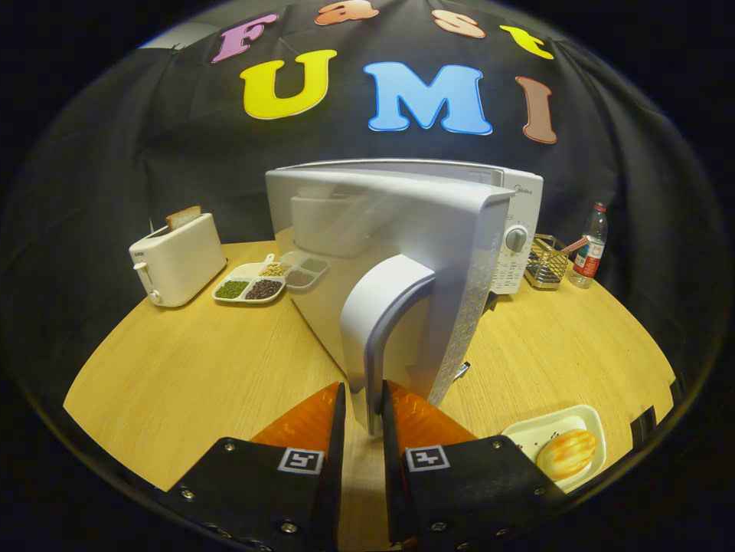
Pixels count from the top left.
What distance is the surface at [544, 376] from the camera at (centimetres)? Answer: 24.7 cm.
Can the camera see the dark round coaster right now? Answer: No.
